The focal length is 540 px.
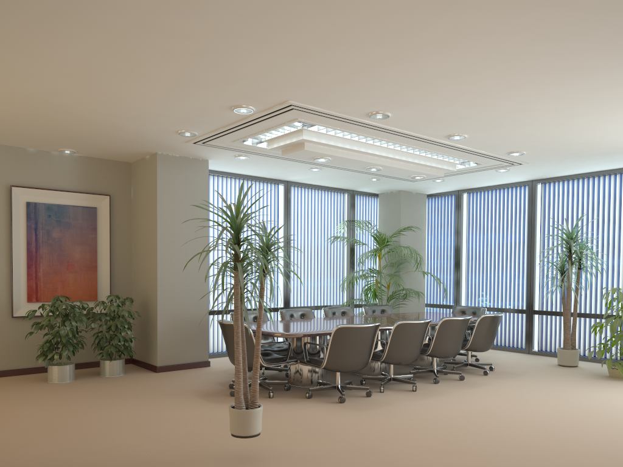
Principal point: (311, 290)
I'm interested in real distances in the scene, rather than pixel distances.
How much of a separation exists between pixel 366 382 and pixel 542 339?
4183 mm

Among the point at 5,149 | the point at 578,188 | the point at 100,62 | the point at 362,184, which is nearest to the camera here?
the point at 100,62

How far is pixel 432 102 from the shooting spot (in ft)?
16.9

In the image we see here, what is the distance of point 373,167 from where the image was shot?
24.0ft

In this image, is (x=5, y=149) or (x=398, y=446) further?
(x=5, y=149)

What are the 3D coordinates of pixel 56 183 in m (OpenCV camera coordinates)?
(-3.52, -1.48, 7.42)

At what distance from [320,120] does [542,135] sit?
2.70m

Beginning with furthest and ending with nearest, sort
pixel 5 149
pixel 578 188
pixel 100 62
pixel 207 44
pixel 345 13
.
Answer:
1. pixel 578 188
2. pixel 5 149
3. pixel 100 62
4. pixel 207 44
5. pixel 345 13

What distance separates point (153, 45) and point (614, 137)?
5392 mm

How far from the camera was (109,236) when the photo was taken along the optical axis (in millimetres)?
7849

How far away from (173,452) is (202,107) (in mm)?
3296

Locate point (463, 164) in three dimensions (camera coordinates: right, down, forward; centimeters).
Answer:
(231, -192, 817)

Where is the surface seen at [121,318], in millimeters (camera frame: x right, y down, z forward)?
(-2592, 379, 7315)

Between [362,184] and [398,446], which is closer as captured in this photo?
[398,446]

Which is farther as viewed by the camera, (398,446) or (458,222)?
(458,222)

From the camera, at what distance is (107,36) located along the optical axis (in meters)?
3.75

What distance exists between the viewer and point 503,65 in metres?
4.21

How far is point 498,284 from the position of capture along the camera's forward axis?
10.0 m

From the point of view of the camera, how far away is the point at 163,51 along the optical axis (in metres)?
4.01

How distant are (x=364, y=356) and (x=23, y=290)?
467 centimetres

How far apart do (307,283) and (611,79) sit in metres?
6.42

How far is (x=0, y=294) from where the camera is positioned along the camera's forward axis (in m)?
7.02

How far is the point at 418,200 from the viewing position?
10.9 meters
